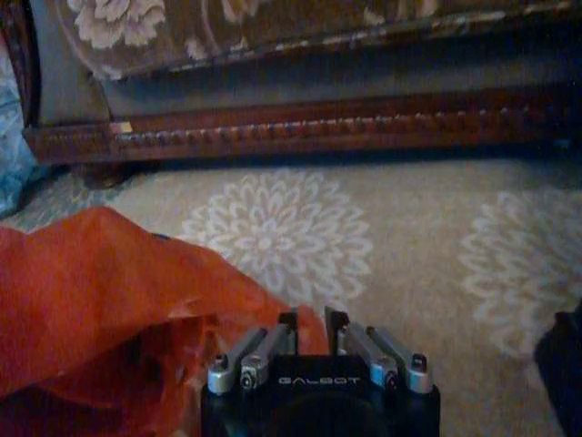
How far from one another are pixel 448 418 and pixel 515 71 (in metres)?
0.495

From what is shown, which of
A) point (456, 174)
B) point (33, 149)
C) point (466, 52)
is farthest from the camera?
point (33, 149)

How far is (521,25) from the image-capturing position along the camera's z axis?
0.459 meters

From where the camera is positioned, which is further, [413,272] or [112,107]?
[112,107]

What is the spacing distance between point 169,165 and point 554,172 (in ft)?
3.259

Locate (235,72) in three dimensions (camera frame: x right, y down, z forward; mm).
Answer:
(-126, -244, 635)

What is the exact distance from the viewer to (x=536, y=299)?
487 millimetres

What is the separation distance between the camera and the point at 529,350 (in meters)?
0.435

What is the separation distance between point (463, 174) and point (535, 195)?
14.1 centimetres

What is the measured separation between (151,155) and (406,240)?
24.97 inches

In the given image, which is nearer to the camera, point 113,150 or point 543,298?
point 543,298

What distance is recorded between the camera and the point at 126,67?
57.6cm

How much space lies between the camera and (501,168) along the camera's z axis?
699mm

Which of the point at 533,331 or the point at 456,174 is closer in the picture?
the point at 533,331

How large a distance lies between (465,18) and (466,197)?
0.301 m

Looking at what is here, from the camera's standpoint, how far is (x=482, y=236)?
0.582 meters

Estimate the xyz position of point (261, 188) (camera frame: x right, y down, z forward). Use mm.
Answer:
(-84, -69, 771)

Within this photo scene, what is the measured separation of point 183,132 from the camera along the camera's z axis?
2.354ft

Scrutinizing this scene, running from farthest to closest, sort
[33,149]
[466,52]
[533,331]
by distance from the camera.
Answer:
1. [33,149]
2. [466,52]
3. [533,331]

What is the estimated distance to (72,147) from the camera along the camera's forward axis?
775mm

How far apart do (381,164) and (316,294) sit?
0.360 meters

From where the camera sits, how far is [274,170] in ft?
2.660

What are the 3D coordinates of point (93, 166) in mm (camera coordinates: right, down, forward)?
(-564, -122, 829)
